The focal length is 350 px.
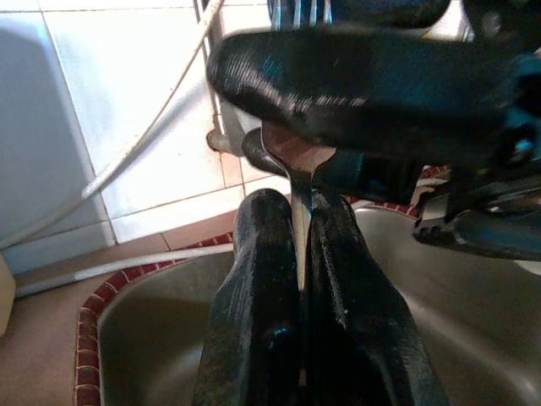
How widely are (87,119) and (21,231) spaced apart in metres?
0.150

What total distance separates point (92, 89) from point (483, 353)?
21.94 inches

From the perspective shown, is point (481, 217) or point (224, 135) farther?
point (224, 135)

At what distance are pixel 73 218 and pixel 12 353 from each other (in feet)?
0.568

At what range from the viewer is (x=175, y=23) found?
0.420m

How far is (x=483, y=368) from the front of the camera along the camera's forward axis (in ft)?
1.310

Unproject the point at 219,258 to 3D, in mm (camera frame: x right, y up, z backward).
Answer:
(-69, -71, -430)

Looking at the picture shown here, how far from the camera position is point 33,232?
0.398 metres

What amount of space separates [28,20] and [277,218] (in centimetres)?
42.0

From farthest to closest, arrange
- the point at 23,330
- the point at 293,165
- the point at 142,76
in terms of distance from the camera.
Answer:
the point at 142,76, the point at 23,330, the point at 293,165

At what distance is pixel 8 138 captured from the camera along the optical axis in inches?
14.46

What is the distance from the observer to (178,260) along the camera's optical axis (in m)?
0.409

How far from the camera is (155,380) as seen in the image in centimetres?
39.3

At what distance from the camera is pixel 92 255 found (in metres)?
0.429

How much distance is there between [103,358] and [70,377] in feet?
0.119

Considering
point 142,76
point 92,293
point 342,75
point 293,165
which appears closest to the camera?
point 342,75

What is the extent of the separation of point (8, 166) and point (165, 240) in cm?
19.1

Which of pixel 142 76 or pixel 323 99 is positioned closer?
pixel 323 99

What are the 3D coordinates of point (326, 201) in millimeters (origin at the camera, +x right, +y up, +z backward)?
(13, 0, -83)

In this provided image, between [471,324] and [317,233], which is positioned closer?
[317,233]

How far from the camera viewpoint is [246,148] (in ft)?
0.378

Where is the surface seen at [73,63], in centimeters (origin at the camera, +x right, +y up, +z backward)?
(-22.5, 15.6, -38.0)

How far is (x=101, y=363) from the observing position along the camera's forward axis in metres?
0.284
